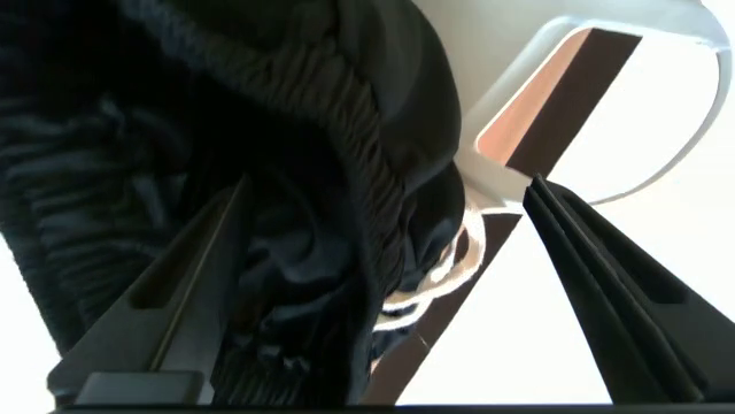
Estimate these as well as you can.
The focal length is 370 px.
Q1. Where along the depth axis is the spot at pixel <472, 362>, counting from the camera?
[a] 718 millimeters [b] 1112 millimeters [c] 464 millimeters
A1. a

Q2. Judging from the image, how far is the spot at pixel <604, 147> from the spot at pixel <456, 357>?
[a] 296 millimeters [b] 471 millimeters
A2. b

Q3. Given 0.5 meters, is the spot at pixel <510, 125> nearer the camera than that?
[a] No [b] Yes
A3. a

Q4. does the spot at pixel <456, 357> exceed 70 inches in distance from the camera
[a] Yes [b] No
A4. b

